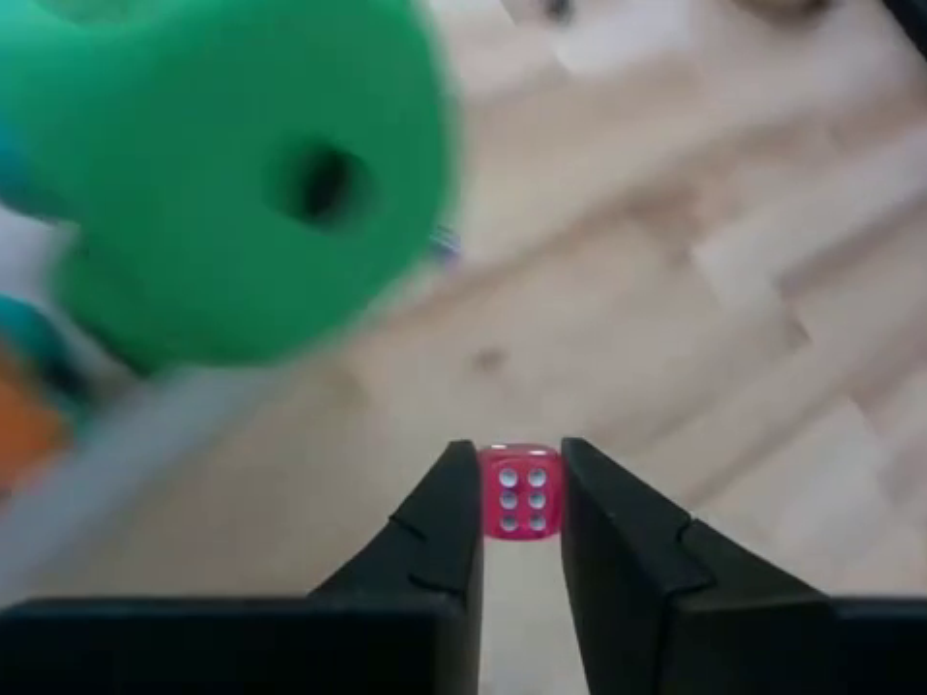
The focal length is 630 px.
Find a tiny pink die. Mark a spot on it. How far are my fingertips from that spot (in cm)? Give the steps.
Where the fingertips would meet: pixel (524, 464), depth: about 11.0 cm
Tiny pink die: pixel (517, 492), depth: about 10.6 cm
Forward = object depth - fingertip depth = 10.6 - 11.0 = -0.4 cm
Right of the fingertips: about -0.1 cm
Down from the fingertips: about 0.4 cm
Distance = sqrt(forward^2 + right^2 + down^2) = sqrt((-0.4)^2 + (-0.1)^2 + 0.4^2) = 0.6 cm
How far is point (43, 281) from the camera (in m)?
0.294
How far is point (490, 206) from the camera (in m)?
0.369
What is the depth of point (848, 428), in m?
0.387
